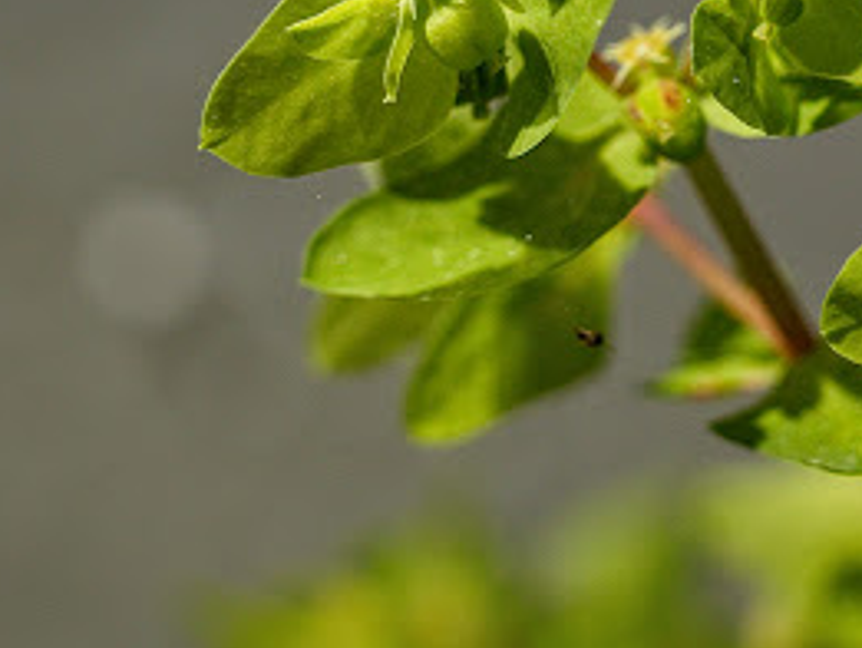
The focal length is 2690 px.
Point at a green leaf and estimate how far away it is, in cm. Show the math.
Pixel: (490, 209)
Edges: (305, 282), (645, 150)
Apparent span = sqrt((645 - 305)^2 + (282 - 150)^2) = 365 px
Real span ≈ 1.4 cm
Depth = focal length * real span / apparent span = 2690 * 1.4 / 365 = 10.3 cm
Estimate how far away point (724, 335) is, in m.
0.116
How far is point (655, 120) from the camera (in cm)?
10.0
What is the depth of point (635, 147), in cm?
10.1
